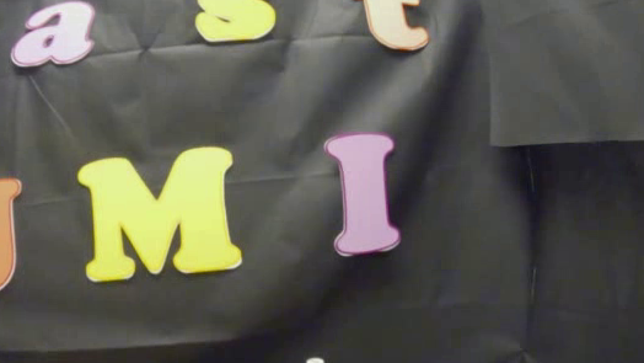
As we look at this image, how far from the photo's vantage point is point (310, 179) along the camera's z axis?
0.893 meters

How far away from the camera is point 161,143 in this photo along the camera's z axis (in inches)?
33.11

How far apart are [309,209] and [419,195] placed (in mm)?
276

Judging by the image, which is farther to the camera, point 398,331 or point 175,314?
point 398,331

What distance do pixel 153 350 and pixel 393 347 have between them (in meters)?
0.570

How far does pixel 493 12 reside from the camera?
1.003 meters

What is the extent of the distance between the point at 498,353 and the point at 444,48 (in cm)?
93.9

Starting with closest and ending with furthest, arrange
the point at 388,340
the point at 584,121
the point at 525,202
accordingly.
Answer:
the point at 584,121 < the point at 388,340 < the point at 525,202

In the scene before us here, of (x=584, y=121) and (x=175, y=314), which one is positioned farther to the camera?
(x=175, y=314)

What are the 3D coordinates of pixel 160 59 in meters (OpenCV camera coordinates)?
(-0.369, -0.354, 0.865)

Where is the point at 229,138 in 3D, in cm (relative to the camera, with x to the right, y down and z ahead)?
(-20.5, -11.5, 88.1)

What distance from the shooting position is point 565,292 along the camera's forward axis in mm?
791

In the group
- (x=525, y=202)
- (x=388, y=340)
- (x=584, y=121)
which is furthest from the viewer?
(x=525, y=202)

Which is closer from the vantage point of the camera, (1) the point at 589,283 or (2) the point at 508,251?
(1) the point at 589,283

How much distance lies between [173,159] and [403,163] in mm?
528

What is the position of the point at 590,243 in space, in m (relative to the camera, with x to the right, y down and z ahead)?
(0.618, 0.111, 0.739)

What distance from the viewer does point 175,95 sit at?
862 mm

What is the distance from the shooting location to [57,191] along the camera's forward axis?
0.751 m

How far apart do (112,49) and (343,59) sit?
0.570 metres

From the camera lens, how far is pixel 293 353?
81.4 cm

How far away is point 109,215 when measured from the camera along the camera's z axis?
78.2 cm

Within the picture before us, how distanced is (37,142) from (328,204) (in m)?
0.712

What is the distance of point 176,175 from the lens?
83.8 centimetres
